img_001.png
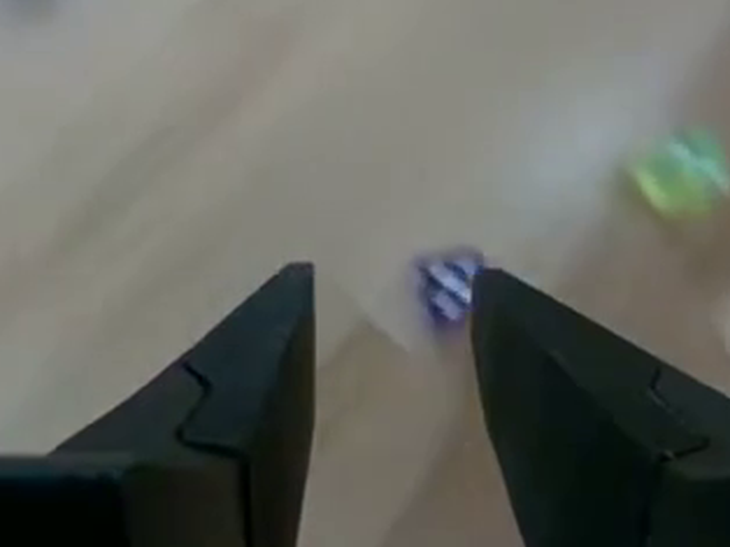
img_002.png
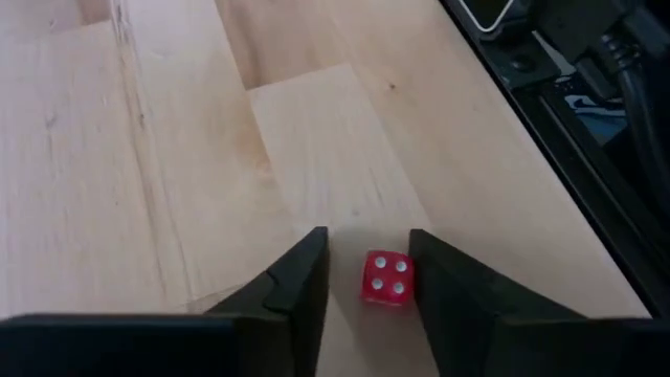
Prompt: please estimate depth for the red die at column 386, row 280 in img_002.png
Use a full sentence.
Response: From where the picture was taken, the red die at column 386, row 280 in img_002.png is about 3.9 inches away.

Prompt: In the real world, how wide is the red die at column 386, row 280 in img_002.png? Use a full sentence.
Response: The physical width of the red die at column 386, row 280 in img_002.png comes out to 0.6 inches.

